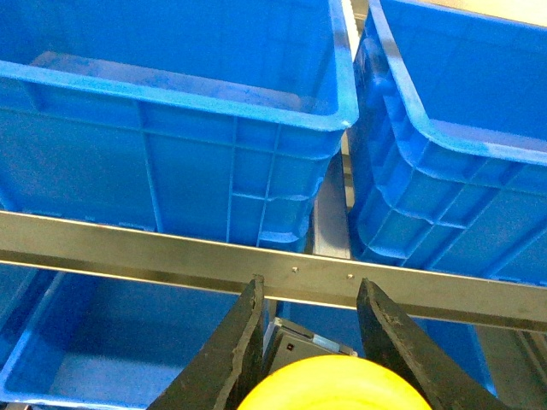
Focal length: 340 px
From where the picture was taken, the surface at <269, 154> is about 24.6 cm away.
From where the picture was taken, the yellow domed push button at <333, 387> is about 6.4 cm away.
From where the picture was taken, the surface at <201, 226> is about 31.2 cm away.
From where the picture was taken, the surface at <472, 128> is about 55.6 cm away.
